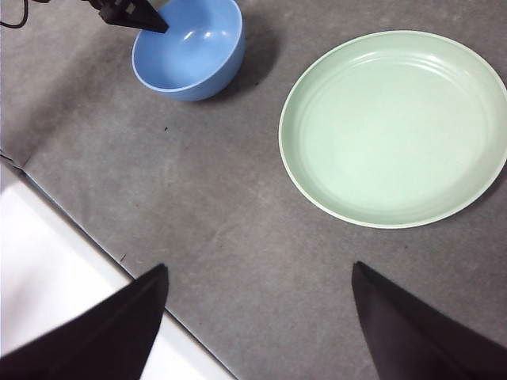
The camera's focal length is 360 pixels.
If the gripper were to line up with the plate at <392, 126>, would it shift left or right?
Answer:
From what I can see, right.
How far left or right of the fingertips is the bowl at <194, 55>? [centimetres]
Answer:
About 8.3 cm left, I think.
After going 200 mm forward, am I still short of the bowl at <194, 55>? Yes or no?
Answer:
Yes.
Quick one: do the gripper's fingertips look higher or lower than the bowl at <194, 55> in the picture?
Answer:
The gripper's fingertips are lower in the picture.
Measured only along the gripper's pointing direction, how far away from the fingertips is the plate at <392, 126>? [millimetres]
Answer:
Something like 244 mm.
